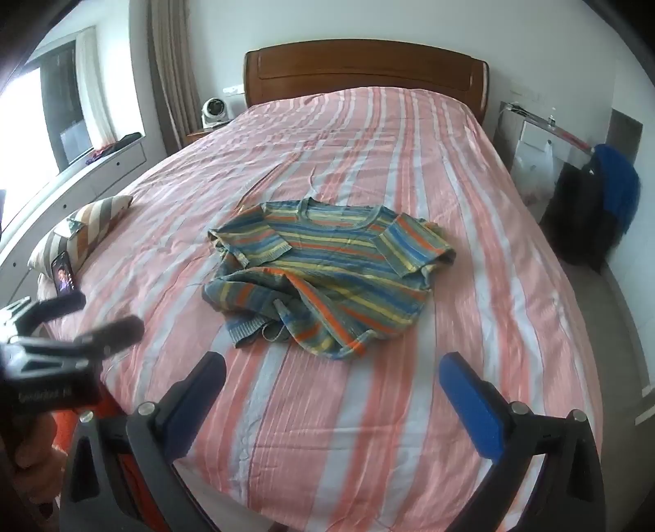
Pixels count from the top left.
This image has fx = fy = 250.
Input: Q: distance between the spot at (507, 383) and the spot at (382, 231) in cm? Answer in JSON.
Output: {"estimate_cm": 35.8}
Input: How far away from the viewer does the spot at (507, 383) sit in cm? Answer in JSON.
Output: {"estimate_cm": 26.6}
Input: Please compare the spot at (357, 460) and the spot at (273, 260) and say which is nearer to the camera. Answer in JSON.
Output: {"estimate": "spot at (357, 460)"}
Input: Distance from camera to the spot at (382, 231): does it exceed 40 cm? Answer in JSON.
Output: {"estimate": true}
